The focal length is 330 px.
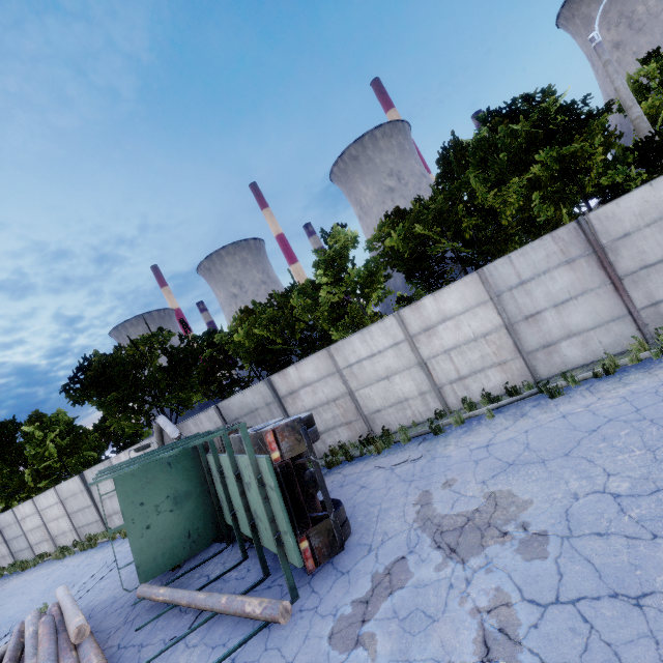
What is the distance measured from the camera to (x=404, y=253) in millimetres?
13750

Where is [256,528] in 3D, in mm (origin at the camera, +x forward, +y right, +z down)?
(7359, -1667, 4381)

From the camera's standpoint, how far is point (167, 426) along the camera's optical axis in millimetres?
14484

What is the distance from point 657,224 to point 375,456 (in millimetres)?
9658

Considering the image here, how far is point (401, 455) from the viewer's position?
9672 mm

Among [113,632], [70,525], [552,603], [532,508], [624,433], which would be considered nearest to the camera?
[552,603]

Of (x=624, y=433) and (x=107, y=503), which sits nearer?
(x=624, y=433)

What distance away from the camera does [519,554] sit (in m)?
4.73

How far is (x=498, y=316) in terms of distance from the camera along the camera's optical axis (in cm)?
977

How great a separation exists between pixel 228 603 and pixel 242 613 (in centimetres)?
47

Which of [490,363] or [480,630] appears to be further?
[490,363]

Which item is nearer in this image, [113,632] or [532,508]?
[532,508]

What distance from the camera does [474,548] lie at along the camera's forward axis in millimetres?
5223

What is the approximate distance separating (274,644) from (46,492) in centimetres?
2279

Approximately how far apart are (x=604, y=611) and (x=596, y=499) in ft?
5.87

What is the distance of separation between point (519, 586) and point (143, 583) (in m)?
9.23

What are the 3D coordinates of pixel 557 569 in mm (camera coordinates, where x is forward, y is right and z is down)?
(4270, 2915, 3062)

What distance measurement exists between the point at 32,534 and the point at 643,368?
32786mm

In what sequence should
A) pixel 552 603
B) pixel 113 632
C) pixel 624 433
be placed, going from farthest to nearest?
pixel 113 632 → pixel 624 433 → pixel 552 603

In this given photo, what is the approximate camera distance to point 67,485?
19328 millimetres

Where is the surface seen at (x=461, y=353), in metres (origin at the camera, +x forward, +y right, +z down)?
(10.33, 4.05, 0.69)

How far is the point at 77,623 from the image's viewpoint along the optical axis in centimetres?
733

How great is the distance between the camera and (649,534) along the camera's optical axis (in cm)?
412
